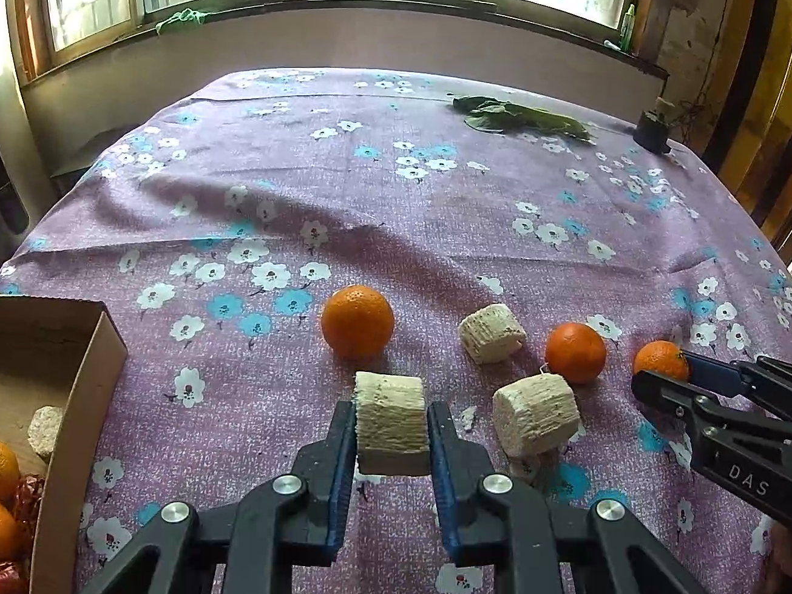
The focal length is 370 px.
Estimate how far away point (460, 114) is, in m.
0.426
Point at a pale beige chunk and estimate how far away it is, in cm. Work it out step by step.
Pixel: (391, 411)
Edge pixels: (356, 426), (425, 420)
Apparent size = sqrt((425 - 356)^2 + (426 - 420)^2) = 69 px
Actual size ≈ 2.0 cm
Distance from the camera = focal length * actual size / apparent size = 370 * 2.0 / 69 = 10.7 cm
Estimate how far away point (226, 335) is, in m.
0.192
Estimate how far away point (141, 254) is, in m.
0.226
